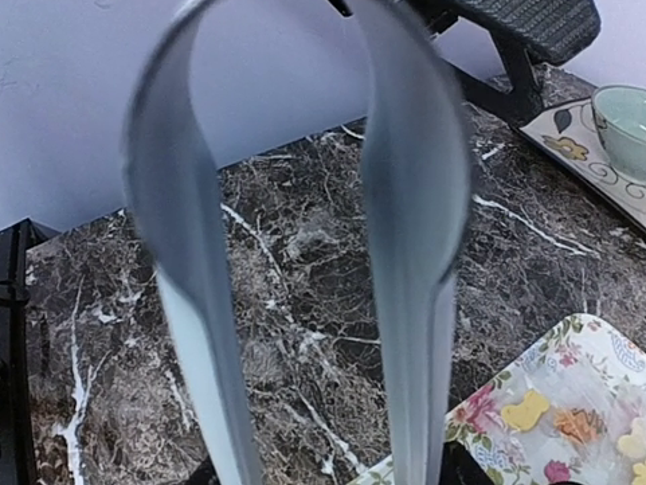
Determine whether the spot at pixel (323, 218) is positioned at a distance of less than 30 cm from the camera.

No

is the spot at pixel (11, 194) further away than 24 cm from cam

Yes

Tell me the distance between the spot at pixel (106, 67) and the spot at pixel (323, 218).

Approx. 24.8 cm

Guess how far the spot at pixel (474, 450) is from the lens.

Approx. 22.4 cm

Which is closer: the spot at pixel (519, 233), the spot at pixel (116, 145)?

The spot at pixel (519, 233)

